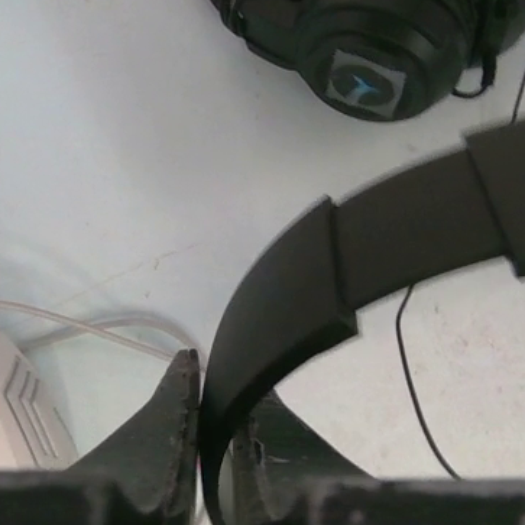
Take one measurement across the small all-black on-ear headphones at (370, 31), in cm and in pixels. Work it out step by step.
True size ≈ 16.6 cm
Endpoints: (233, 31), (524, 31)
Size in the image = 524 - 233 = 291 px
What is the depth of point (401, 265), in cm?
7.7
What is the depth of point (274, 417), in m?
0.10
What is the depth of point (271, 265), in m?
0.10
